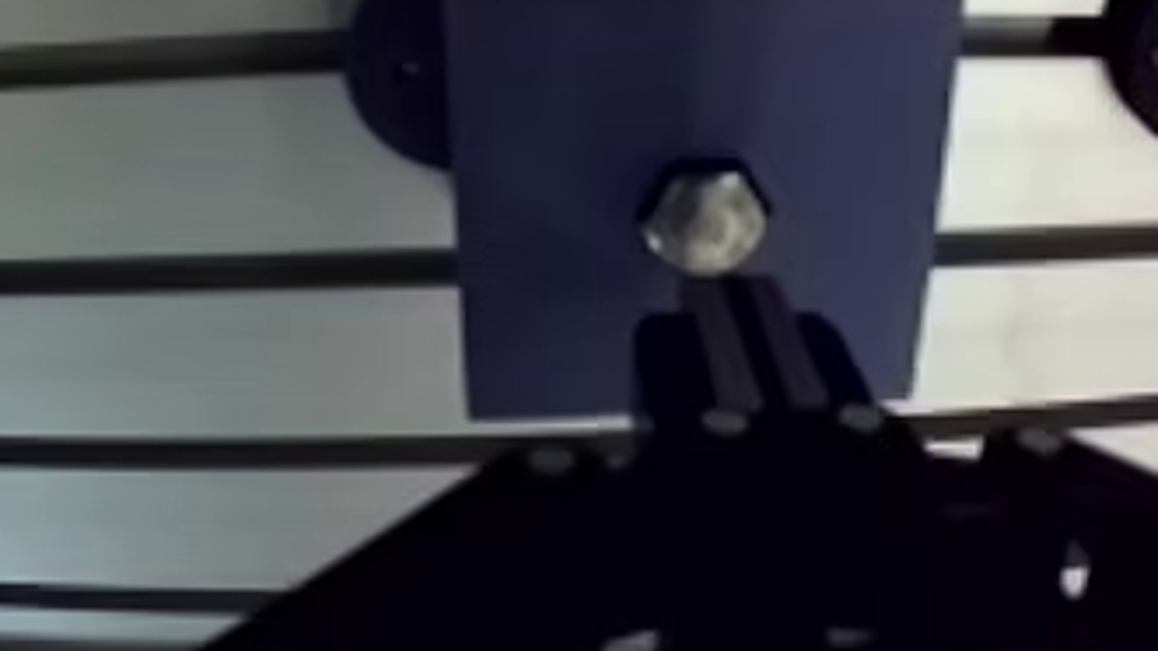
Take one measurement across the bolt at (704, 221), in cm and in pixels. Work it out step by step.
True span ≈ 1.7 cm
Edges: (665, 261), (747, 180)
Span in pixels = √((747 - 665)² + (261 - 180)²) = 115 px
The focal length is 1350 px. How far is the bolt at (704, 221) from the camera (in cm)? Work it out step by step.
Depth = focal length · true span / span in pixels = 1350 · 1.7 / 115 = 20.0 cm
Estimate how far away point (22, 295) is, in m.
0.290
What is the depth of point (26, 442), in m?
0.315
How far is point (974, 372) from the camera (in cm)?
29.9
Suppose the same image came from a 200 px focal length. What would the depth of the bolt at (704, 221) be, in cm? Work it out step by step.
Depth = focal length · true span / span in pixels = 200 · 1.7 / 115 = 3.0 cm
